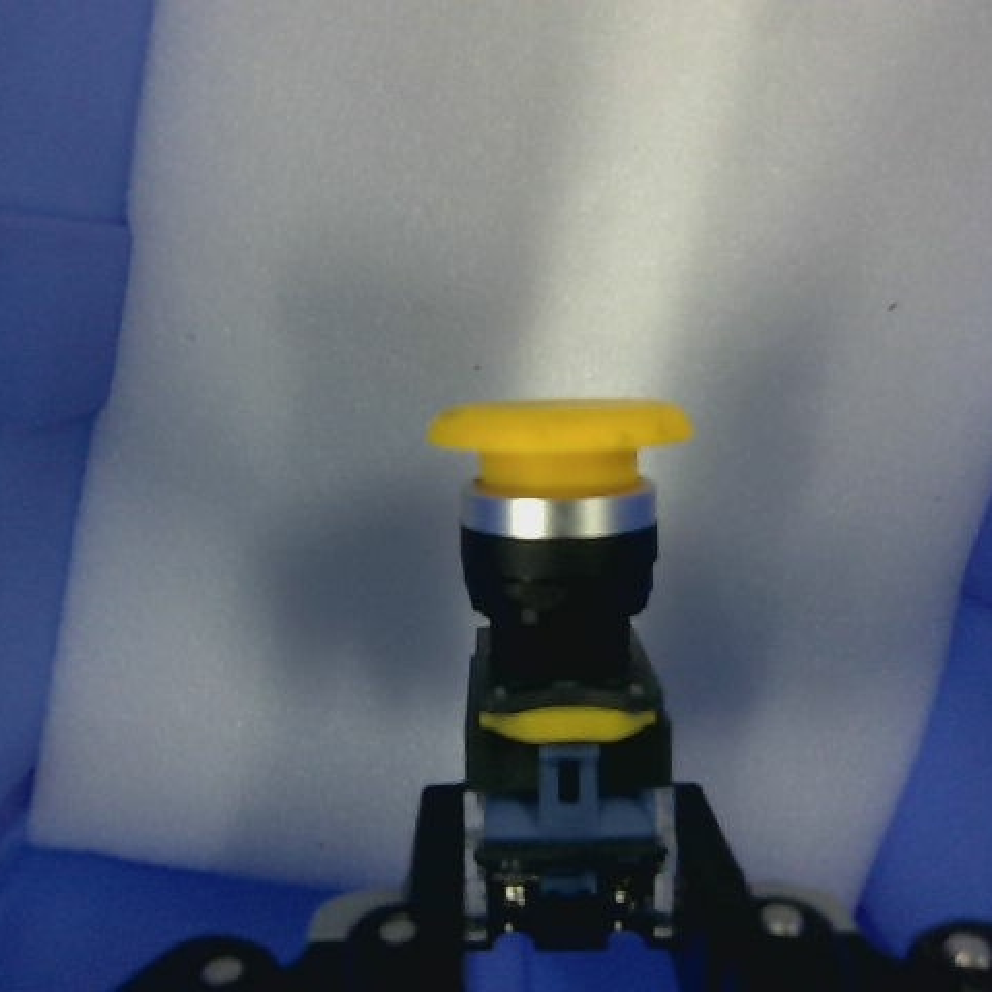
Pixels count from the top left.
Q: Give the distance from the end effector fingertips to the yellow button at (561,449). Measure in centimetres. Just the number.
A: 7.2
